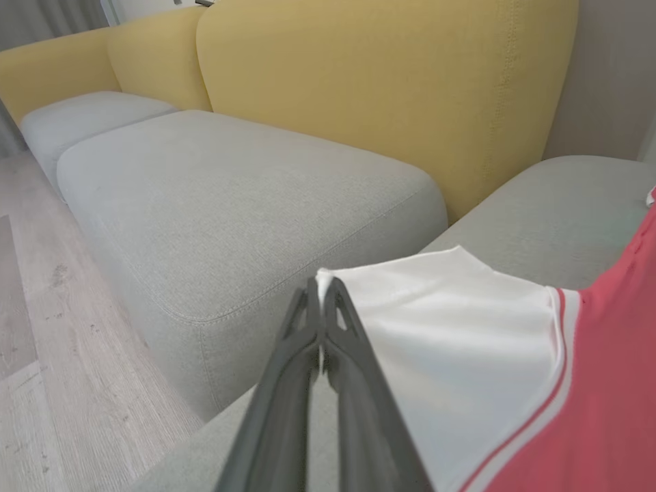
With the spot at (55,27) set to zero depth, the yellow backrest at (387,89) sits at -170.4 centimeters.
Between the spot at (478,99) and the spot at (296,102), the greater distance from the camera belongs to the spot at (296,102).
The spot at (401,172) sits 64.4 centimeters from the camera.
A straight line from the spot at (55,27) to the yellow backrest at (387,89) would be 307.4 centimeters long.
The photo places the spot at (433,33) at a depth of 59.8 centimeters.
